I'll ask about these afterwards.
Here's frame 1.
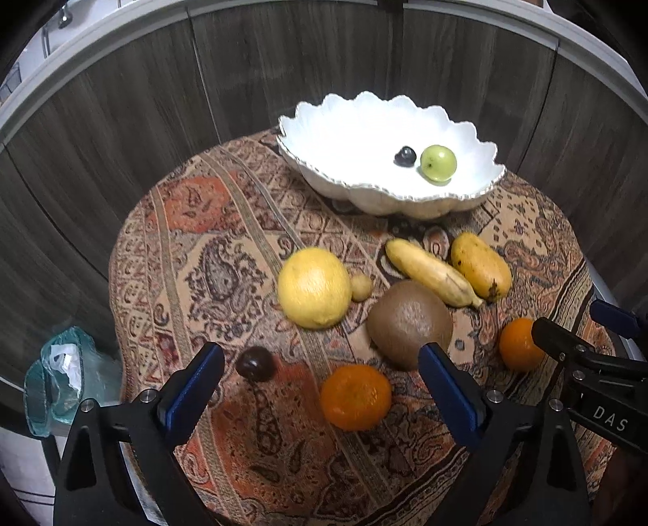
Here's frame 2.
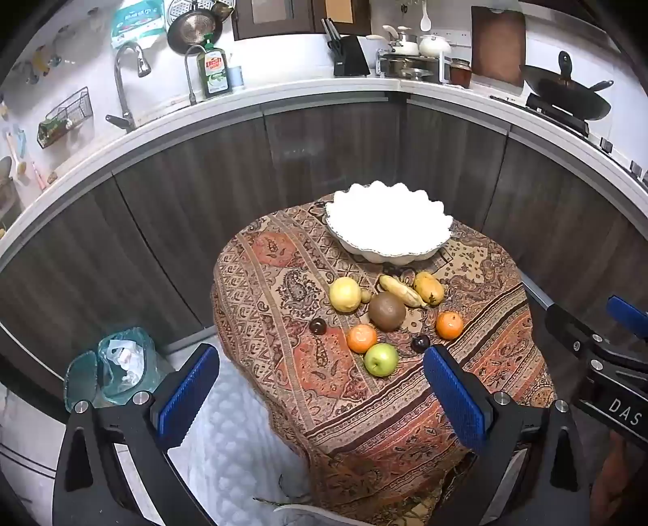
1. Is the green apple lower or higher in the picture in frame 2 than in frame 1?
Lower.
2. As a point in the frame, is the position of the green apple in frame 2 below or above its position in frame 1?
Below.
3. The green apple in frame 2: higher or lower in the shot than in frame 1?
Lower.
